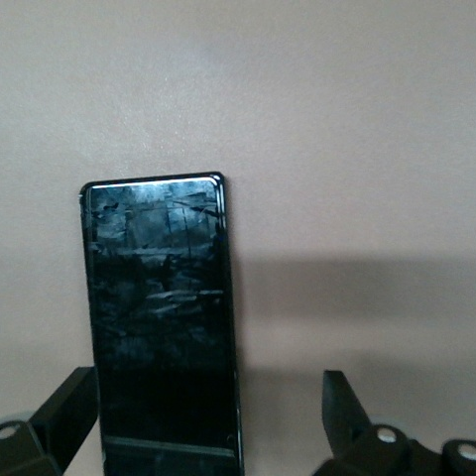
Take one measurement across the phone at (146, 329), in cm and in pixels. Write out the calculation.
Real span ≈ 7.1 cm
Edge pixels: (92, 333), (232, 323)
Span in the image = √((232 − 92)² + (333 − 323)²) = 140 px
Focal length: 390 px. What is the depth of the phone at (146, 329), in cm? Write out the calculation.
Depth = focal length × real span / span in the image = 390 × 7.1 / 140 = 19.8 cm
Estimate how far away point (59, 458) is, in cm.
11.7
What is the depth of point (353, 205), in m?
0.186
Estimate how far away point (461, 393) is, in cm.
18.8
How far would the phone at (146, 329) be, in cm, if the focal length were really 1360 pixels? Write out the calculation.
Depth = focal length × real span / span in the image = 1360 × 7.1 / 140 = 69.0 cm
